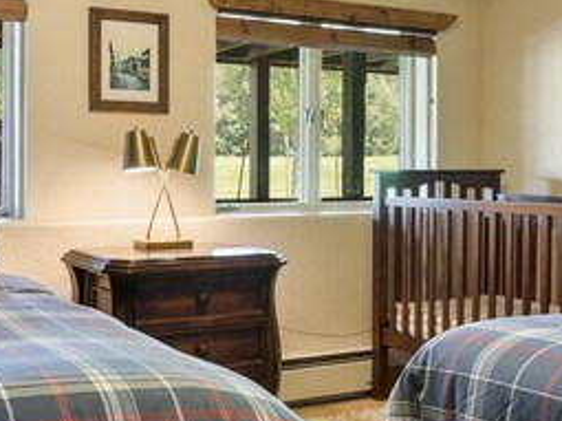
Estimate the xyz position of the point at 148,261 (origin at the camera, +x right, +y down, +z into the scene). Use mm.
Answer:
(-461, 175, 3029)

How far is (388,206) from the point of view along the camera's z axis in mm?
3989

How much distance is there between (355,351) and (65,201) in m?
1.54

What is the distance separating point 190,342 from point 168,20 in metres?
1.39

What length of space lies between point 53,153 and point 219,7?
979 millimetres

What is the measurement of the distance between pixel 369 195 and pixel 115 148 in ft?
4.67

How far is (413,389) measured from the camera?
2168 millimetres

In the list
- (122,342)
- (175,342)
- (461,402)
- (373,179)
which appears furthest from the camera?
(373,179)

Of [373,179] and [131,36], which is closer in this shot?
[131,36]

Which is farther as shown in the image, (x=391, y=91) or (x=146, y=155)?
(x=391, y=91)

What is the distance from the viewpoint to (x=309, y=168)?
166 inches

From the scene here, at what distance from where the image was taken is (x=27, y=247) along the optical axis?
3353mm

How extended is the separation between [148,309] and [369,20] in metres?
1.91

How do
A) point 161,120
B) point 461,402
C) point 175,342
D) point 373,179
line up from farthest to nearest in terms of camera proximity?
point 373,179
point 161,120
point 175,342
point 461,402

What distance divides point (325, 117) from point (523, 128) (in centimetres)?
101

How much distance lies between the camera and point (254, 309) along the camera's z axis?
3303 mm

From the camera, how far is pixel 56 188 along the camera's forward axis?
345 centimetres

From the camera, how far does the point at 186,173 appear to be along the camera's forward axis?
11.5 feet

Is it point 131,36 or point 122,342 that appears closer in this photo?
point 122,342

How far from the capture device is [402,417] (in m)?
2.17

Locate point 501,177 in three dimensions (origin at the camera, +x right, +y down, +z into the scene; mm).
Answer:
(1108, -170, 4494)

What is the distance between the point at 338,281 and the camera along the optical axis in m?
4.15

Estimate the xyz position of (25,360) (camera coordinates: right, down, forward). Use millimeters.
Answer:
(-414, 242, 1402)
